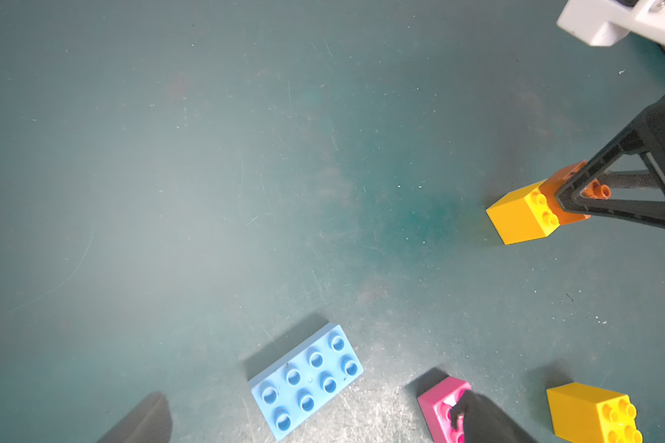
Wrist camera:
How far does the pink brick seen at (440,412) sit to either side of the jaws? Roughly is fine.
3 inches to the right, roughly.
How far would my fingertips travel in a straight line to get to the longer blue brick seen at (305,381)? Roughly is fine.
The fingertips are 4 inches from the longer blue brick seen at (305,381).
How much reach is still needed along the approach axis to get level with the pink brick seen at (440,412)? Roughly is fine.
Something like 3 inches.
